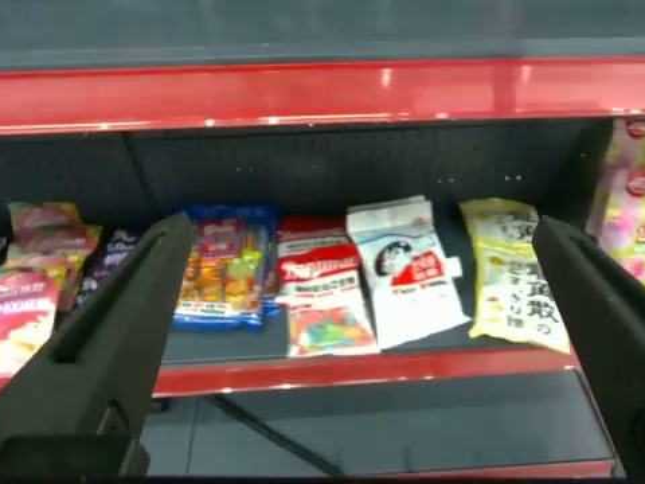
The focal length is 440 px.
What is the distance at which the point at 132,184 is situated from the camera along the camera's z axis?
0.74 metres

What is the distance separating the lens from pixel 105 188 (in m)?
0.74

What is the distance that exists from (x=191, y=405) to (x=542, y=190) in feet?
2.76

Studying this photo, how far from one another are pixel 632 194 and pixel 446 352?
33.1 cm

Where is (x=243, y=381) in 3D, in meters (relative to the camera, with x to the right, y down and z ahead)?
(-0.108, 0.193, 0.607)

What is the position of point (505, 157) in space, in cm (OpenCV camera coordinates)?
(31.3, -14.3, 74.5)

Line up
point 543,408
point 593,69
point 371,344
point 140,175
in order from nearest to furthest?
point 593,69 → point 371,344 → point 140,175 → point 543,408

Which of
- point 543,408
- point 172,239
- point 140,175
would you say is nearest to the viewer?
point 172,239

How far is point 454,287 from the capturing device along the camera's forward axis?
0.68 m

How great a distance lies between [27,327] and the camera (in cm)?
62.4

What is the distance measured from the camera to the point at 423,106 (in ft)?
1.02

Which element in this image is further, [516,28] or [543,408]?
[543,408]

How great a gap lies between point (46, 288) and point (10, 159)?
0.22 meters

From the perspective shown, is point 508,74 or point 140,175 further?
point 140,175

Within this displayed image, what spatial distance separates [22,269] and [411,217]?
0.61 meters

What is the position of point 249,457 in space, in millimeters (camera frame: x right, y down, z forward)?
(-150, 444, 898)

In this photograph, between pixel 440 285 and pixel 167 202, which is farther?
pixel 167 202

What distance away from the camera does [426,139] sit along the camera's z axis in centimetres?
71.2

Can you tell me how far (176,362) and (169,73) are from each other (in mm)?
421

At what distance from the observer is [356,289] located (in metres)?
0.63

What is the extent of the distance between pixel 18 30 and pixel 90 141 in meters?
0.35

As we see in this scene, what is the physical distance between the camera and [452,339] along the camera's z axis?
0.62 meters

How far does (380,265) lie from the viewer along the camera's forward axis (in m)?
0.66
